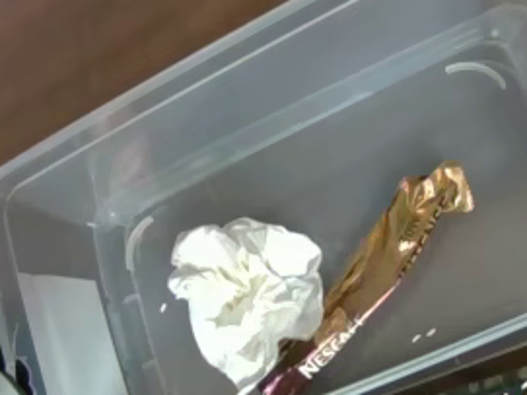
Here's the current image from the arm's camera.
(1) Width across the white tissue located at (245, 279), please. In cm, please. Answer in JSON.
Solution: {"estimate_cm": 8.4}
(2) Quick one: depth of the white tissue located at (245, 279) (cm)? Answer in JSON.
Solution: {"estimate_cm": 35.4}
